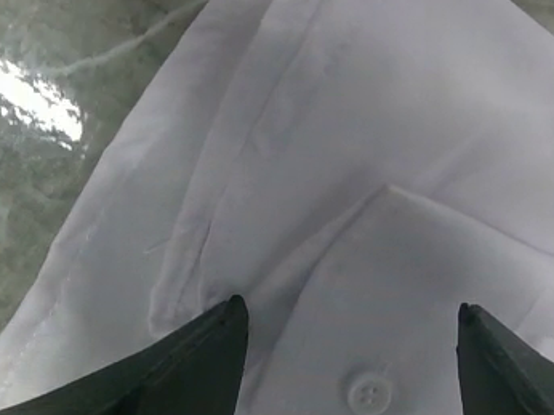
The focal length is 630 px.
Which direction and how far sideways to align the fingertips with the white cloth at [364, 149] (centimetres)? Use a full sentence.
The left/right gap between the gripper fingers and the white cloth measures 0.4 cm right.
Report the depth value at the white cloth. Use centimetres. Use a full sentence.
The z-distance from the camera to the white cloth is 14.0 cm.
